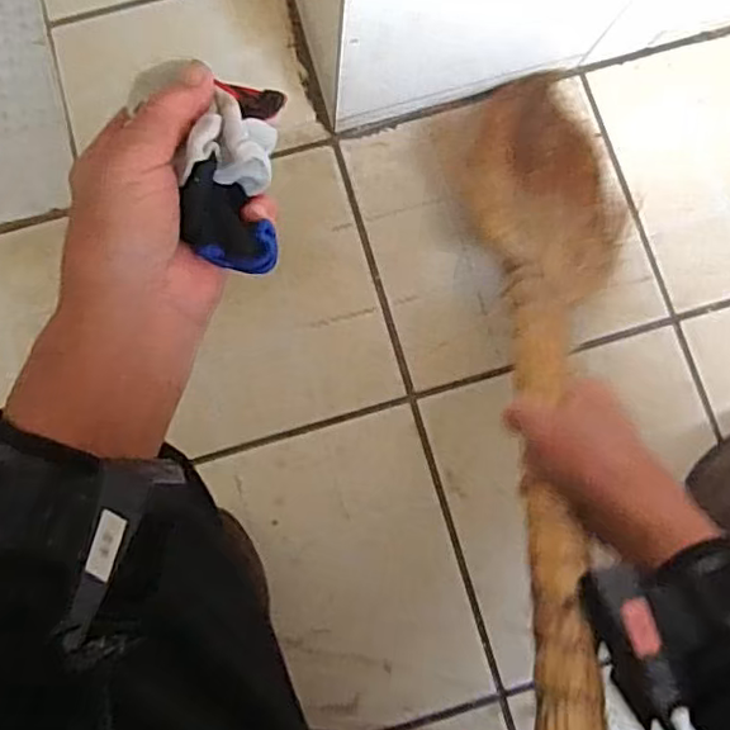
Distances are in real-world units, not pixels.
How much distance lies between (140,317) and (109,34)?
62.2cm

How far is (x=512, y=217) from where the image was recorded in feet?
2.36

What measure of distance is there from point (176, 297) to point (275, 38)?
62.2 centimetres

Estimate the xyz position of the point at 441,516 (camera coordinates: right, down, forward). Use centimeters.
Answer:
(8.0, 15.4, 82.6)

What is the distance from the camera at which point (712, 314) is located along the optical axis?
851mm

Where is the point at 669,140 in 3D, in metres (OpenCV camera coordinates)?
(0.372, -0.279, 0.879)

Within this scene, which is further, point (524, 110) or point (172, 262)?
point (524, 110)

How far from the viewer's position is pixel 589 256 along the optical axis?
0.74m

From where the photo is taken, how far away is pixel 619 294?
832mm

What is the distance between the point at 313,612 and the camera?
0.82 metres

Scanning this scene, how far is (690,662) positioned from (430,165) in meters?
0.56

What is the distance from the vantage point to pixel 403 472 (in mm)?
826

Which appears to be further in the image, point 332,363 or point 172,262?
point 332,363

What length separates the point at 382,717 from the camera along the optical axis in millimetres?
807

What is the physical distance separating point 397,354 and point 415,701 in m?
0.35

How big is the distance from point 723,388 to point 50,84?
2.822 feet

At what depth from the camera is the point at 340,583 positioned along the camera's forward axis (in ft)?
2.69

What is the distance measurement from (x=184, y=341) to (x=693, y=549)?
11.87 inches

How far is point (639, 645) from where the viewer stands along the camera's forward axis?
0.42 meters

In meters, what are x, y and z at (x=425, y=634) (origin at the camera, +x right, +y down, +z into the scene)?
(0.059, 0.269, 0.819)

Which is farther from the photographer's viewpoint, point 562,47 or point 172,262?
point 562,47
